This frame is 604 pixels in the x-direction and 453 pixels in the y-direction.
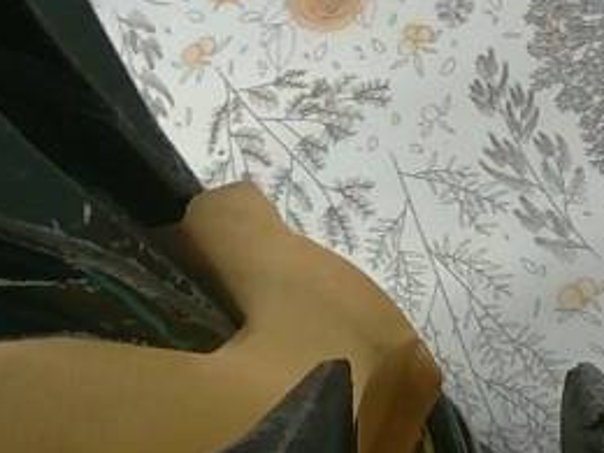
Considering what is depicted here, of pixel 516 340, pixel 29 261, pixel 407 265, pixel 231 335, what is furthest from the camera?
pixel 407 265

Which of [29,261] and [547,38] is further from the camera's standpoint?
[547,38]

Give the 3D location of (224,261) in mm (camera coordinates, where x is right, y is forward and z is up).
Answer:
(-13, 170, -6)

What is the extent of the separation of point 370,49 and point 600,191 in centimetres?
12.9

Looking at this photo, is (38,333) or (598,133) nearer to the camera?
(38,333)

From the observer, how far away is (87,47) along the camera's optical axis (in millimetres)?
144

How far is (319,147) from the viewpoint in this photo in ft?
1.381

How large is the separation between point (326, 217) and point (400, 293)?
51 millimetres

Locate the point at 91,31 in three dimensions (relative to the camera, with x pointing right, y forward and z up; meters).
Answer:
(-0.031, 0.146, 0.029)

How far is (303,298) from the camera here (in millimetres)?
165

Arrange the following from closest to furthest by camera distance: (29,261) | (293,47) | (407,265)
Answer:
1. (29,261)
2. (407,265)
3. (293,47)

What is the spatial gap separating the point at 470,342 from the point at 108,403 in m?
0.207

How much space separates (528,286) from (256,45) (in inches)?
7.11

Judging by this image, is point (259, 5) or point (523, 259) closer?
point (523, 259)

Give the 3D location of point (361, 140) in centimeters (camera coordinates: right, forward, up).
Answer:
(2.8, 41.4, 3.8)

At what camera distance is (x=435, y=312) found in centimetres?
37.5

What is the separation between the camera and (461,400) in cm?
35.9

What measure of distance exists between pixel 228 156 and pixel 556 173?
151 mm

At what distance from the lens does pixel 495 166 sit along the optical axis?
388mm

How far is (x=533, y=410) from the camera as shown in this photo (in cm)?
34.6

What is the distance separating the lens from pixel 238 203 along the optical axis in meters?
0.163

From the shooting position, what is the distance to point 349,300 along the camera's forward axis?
156 millimetres

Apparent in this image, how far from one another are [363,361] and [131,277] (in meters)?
0.040
